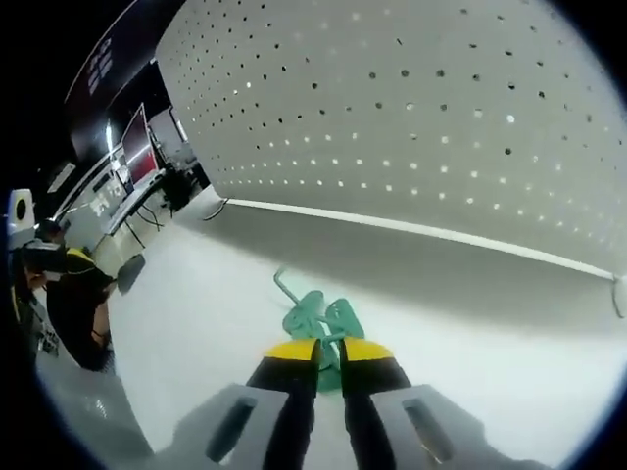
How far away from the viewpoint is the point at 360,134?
157 millimetres

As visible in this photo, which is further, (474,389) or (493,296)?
(493,296)

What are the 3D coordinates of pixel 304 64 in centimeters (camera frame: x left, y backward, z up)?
(1.8, -12.5, 14.7)

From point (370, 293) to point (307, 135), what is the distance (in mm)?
158

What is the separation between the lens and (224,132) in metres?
0.232

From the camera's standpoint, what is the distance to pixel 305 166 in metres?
0.215

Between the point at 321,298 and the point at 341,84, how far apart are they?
0.581ft

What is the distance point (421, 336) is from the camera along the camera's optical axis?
0.427ft

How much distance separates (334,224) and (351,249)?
0.153 ft

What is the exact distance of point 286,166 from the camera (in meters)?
0.228

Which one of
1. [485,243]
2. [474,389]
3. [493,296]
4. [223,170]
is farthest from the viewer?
[223,170]

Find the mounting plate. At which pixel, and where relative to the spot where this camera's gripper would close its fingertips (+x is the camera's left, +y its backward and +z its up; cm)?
[440, 117], offset (-7.0, 1.5, 14.3)

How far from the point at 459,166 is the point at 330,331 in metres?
0.165

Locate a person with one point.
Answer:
(59,283)

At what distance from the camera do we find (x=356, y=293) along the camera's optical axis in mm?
173

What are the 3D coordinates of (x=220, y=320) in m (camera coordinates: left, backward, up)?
(0.109, -0.183, -0.083)

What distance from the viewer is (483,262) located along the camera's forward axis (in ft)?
0.504

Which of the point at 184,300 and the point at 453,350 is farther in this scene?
the point at 184,300

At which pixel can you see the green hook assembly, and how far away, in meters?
[314, 314], 0.164 meters

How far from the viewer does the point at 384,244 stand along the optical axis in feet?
0.670
